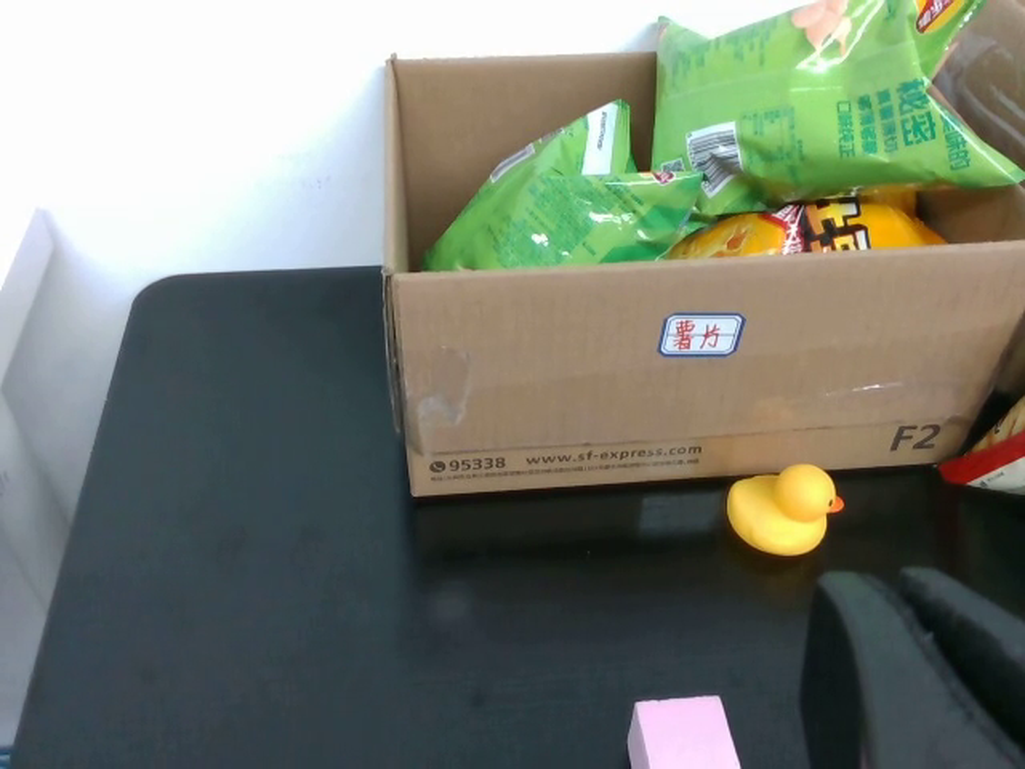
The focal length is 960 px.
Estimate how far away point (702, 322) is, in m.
0.444
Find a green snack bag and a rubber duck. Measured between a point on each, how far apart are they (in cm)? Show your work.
Green snack bag: at (806, 104), depth ~ 47.1 cm
Rubber duck: at (777, 513), depth ~ 49.3 cm
Offset across the image ~ 20.1 cm
Depth offset = 49.3 - 47.1 = 2.2 cm
Straight-line distance = sqrt(offset across the image**2 + depth offset**2) = sqrt(20.1**2 + 2.2**2) = 20.2 cm
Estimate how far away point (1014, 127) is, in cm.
52.2
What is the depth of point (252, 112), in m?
0.592
